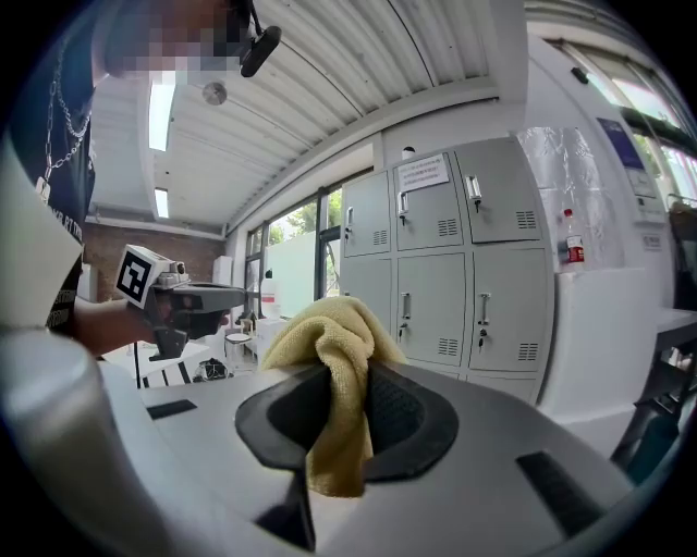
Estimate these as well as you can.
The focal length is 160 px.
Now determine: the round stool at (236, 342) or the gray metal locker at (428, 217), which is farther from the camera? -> The round stool is the farther one.
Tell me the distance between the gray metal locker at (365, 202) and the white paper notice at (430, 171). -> 348 mm or so.
